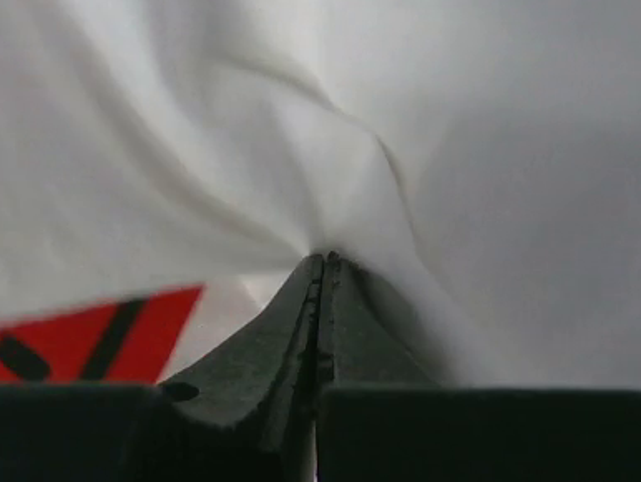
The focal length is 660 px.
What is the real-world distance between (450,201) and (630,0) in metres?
0.05

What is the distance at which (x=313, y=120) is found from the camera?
0.14m

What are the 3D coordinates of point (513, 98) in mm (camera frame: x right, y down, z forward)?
(38, -28, 126)

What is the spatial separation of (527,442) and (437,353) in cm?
11.8

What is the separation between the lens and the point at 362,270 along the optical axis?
5.62 inches

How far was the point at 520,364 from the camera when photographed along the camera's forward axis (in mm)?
151

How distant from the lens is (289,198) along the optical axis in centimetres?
14.2

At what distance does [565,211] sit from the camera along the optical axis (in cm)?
13.5

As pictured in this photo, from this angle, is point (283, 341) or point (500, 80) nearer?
point (283, 341)

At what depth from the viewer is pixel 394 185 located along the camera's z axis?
0.14 m

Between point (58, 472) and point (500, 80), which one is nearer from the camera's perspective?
point (58, 472)

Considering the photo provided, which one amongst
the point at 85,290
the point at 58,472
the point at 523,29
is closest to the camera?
the point at 58,472

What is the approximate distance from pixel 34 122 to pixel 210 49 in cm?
4.5

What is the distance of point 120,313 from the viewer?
169 mm

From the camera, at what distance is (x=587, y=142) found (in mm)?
127

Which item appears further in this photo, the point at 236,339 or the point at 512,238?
the point at 512,238

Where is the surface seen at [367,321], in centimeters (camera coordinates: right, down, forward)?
(0.7, 1.2, 10.3)

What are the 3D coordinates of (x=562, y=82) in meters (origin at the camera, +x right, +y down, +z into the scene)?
(0.047, -0.031, 0.124)

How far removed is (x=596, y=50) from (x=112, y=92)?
0.10 meters

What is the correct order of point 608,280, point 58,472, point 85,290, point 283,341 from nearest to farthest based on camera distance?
point 58,472 < point 283,341 < point 608,280 < point 85,290

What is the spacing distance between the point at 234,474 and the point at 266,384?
28 millimetres

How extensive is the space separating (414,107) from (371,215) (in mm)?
25

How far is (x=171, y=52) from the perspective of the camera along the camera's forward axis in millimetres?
132
